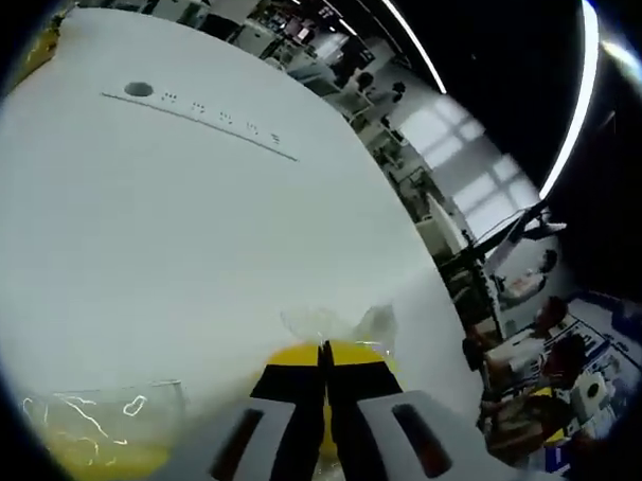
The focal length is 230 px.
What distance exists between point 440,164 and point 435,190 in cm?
60.3

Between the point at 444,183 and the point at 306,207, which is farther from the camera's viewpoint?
the point at 444,183

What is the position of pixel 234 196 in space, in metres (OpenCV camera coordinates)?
(-0.079, -0.040, 0.192)

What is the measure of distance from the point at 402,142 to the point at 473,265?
4.574 m

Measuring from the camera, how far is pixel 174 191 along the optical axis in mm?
146

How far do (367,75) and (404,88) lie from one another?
2.535 ft

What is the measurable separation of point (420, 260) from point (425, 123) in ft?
16.726

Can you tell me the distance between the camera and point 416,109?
433.4 centimetres

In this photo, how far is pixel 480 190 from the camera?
11.605 ft

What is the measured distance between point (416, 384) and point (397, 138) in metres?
5.007

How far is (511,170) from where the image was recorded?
310.6 cm

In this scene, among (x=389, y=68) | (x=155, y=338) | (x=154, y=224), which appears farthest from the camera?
(x=389, y=68)

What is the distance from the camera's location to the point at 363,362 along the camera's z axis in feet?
0.265

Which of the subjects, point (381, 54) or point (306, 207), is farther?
point (381, 54)

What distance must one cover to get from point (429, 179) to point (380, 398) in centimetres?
480.6

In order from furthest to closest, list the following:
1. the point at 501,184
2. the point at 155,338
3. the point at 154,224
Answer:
the point at 501,184 → the point at 154,224 → the point at 155,338

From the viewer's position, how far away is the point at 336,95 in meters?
2.293

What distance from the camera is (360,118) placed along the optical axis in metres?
3.044

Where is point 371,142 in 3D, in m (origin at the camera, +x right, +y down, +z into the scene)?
(0.985, -1.925, 4.048)

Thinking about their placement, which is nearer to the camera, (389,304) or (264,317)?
(264,317)

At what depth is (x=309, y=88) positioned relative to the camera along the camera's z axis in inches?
69.59

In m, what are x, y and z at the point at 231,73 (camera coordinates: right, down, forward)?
(-0.189, -0.346, 0.345)

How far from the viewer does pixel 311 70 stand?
1613mm
